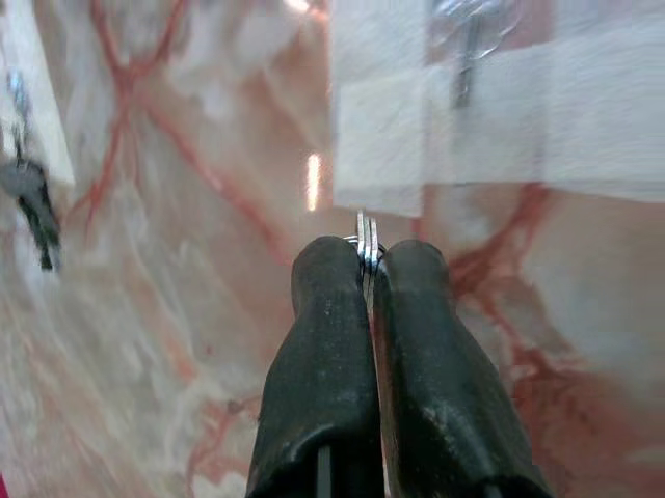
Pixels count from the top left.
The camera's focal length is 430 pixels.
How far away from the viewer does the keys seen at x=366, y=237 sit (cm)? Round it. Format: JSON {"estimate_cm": 11}
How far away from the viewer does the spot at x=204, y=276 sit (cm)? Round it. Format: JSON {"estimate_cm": 21}
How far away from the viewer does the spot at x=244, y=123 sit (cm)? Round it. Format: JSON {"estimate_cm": 17}
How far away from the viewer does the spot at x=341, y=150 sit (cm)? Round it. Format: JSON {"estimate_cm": 15}
